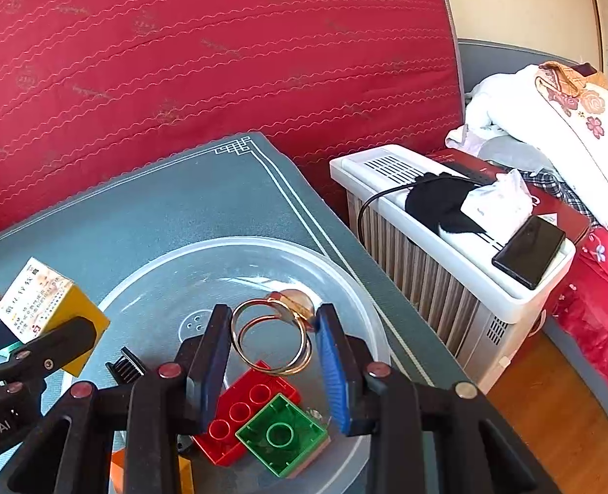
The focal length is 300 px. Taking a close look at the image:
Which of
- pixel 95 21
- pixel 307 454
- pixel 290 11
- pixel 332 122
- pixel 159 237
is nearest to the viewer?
pixel 307 454

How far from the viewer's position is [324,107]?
706 millimetres

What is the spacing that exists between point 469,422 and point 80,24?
2.675ft

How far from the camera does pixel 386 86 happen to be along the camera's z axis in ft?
2.431

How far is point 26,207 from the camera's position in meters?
0.507

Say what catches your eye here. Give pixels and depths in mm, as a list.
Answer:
- plate [190,263]: 242 mm
- red brick [244,410]: 146 mm
- white heater [450,253]: 402 mm
- phone [529,250]: 342 mm
- black comb [126,364]: 179 mm
- red quilt [180,48]: 515 mm

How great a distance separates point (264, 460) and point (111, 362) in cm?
15.4

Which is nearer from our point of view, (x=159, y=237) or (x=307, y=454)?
(x=307, y=454)

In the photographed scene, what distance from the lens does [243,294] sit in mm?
236

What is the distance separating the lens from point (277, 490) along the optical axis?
123 millimetres

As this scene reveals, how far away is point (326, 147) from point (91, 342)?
2.390ft

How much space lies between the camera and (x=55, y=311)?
0.346 ft

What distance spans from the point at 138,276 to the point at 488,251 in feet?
1.396

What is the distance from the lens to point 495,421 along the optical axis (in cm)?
5.6

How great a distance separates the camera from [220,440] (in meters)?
0.132

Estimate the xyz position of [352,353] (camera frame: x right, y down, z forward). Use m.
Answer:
(0.015, 0.033, 0.089)

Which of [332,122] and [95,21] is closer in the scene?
[95,21]

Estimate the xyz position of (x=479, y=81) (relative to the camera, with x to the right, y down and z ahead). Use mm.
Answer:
(781, -692, 995)
